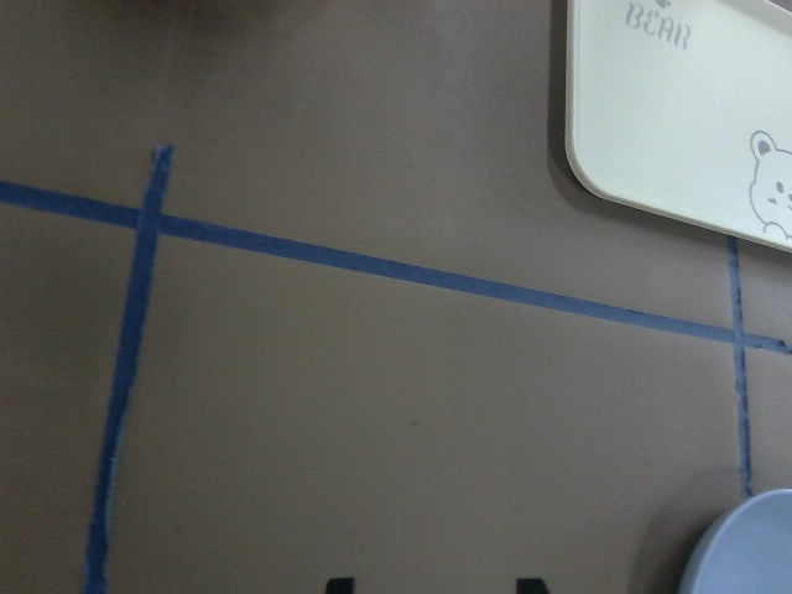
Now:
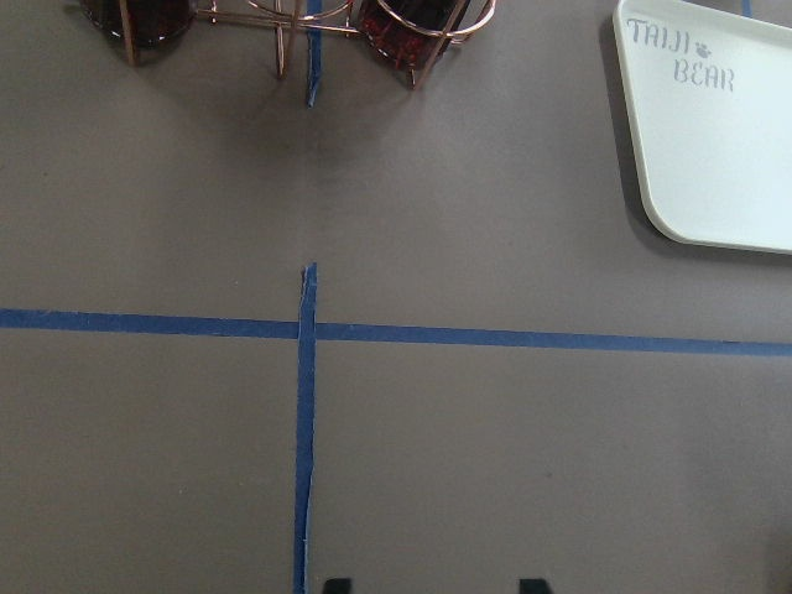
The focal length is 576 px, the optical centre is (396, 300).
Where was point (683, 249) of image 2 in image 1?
[601, 205]
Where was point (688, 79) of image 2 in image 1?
[640, 26]
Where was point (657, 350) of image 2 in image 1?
[553, 306]
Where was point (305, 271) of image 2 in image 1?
[157, 152]
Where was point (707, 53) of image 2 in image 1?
[666, 3]
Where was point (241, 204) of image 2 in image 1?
[90, 61]
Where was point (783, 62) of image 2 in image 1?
[743, 29]
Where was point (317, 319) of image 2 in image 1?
[164, 210]
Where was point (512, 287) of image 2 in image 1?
[405, 213]
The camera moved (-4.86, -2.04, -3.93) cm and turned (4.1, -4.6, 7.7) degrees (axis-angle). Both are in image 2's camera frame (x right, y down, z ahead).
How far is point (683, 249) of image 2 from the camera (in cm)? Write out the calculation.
In image 1: (601, 205)
Lens distortion: small
Without the rotation = (601, 205) rotated by (-4.1, 4.6, -7.7) degrees = (640, 214)
Disparity in x = 640 − 683 = -43 px
Pixels from centre = 640 − 396 = 244 px
Depth = (focal length × move right − pixels from centre × move ahead) / disparity = (576 × (-4.86) − 244 × (-3.93)) / (-43) = (-2799.36 − (-958.92)) / (-43) = -1840.44 / (-43) = 42.8 cm
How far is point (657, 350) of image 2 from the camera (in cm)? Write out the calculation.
In image 1: (553, 306)
Lens distortion: small
Without the rotation = (553, 306) rotated by (-4.1, 4.6, -7.7) degrees = (606, 323)
Disparity in x = 606 − 657 = -51 px
Pixels from centre = 606 − 396 = 210 px
Depth = (focal length × move right − pixels from centre × move ahead) / disparity = (576 × (-4.86) − 210 × (-3.93)) / (-51) = (-2799.36 − (-825.3)) / (-51) = -1974.06 / (-51) = 38.7 cm
